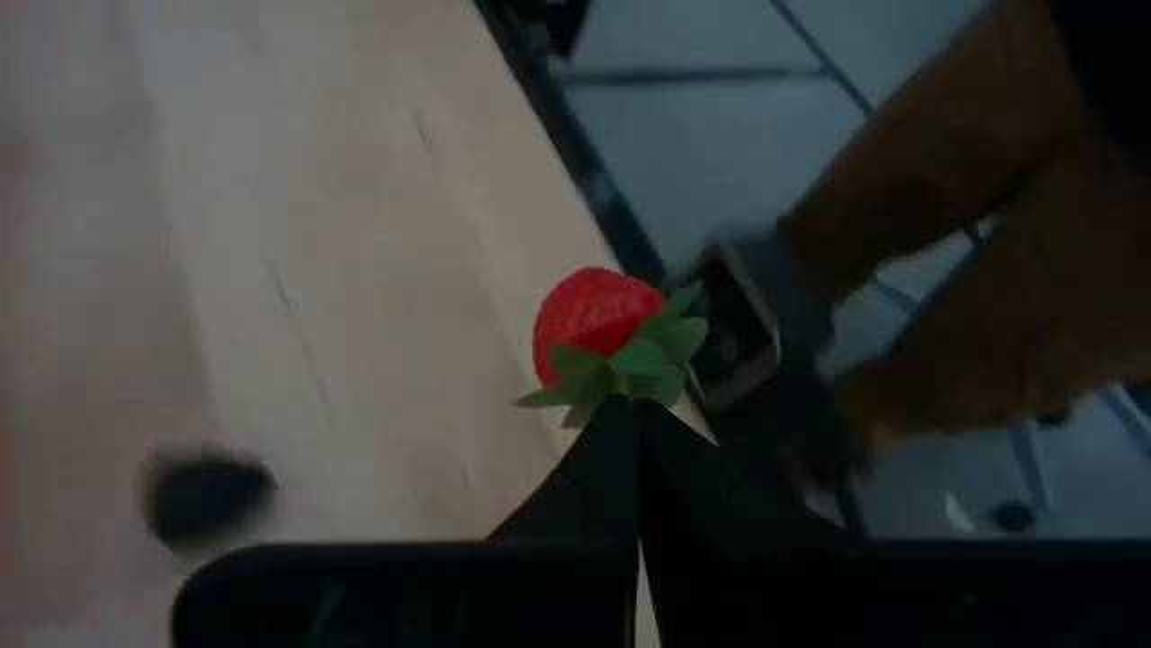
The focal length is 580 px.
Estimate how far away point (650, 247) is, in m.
0.247
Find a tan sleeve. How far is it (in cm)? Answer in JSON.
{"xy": [973, 198], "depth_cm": 64.1}
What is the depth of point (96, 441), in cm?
15.3
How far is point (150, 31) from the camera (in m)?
0.232
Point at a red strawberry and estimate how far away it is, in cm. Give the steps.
Position in the image: (590, 323)
Edges: (532, 347), (647, 283)
Span in the image = √((647 - 532)² + (347 - 283)²) = 132 px
Real span ≈ 2.9 cm
Distance from the camera = focal length · real span / span in the image = 580 · 2.9 / 132 = 12.7 cm
